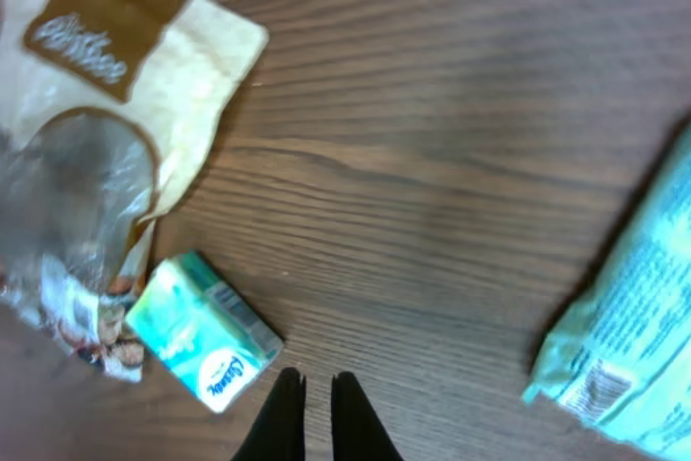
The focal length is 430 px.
(1) Which item is narrower across in real life, the barcode at (595, 394) or the soft green-and-blue tissue pack at (197, 324)?
Solution: the barcode
(2) Considering only the vertical axis of the image, is the barcode at (595, 394) down or up from the packet at (118, 71)?
Solution: down
(3) What horizontal direction, left or right, takes the barcode at (595, 394) to the packet at (118, 71) in this picture?
Solution: left
(4) Does the packet at (118, 71) need to move down or up in the image so that it reaches the soft green-and-blue tissue pack at (197, 324)?
Solution: down
